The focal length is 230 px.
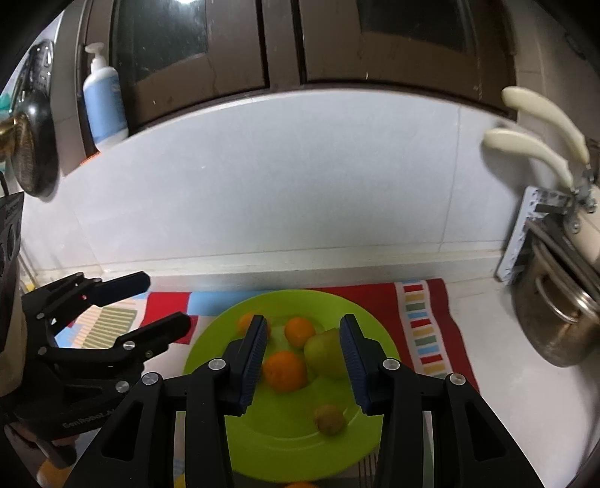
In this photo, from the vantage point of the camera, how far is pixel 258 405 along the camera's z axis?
18.6 centimetres

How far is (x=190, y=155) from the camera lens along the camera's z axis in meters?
0.220

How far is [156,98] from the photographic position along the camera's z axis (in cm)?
22.3

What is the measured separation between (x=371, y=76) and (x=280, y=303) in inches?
12.29

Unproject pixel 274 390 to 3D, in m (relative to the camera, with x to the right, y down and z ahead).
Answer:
(-0.027, 0.122, 0.188)

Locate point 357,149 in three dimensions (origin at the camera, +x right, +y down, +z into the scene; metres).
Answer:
(0.056, -0.112, 0.217)

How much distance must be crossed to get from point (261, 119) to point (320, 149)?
0.224 ft

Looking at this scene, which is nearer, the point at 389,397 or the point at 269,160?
the point at 389,397

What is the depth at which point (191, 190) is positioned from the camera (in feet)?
0.803

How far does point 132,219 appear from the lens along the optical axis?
26.6 cm

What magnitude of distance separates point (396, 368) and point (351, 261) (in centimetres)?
21.9

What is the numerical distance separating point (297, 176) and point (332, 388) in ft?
0.718

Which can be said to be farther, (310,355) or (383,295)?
(383,295)

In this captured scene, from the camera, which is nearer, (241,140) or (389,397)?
(389,397)

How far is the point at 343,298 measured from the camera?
0.283 metres

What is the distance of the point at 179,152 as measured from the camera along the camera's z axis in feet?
0.709

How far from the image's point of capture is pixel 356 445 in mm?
138
